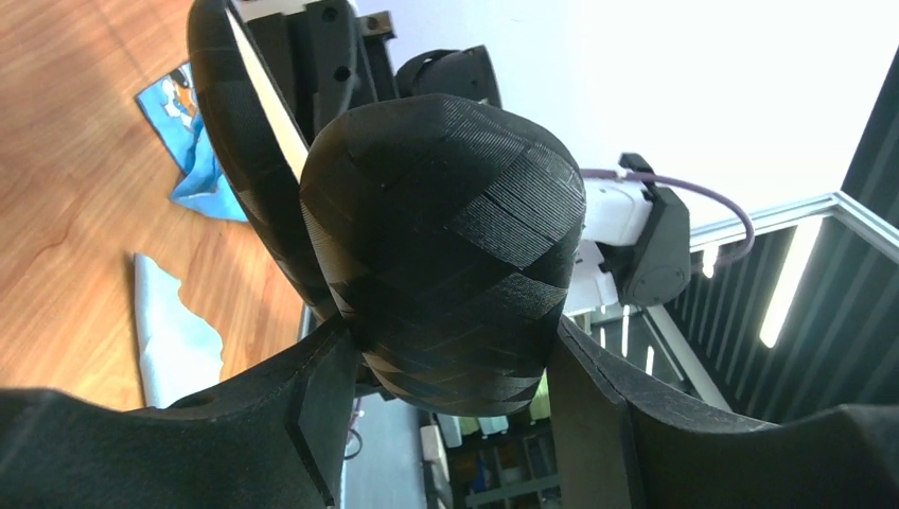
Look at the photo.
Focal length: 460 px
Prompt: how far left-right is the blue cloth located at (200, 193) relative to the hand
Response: From here, 21.2 cm to the left.

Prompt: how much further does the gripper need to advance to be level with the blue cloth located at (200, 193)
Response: It's 19.3 cm.

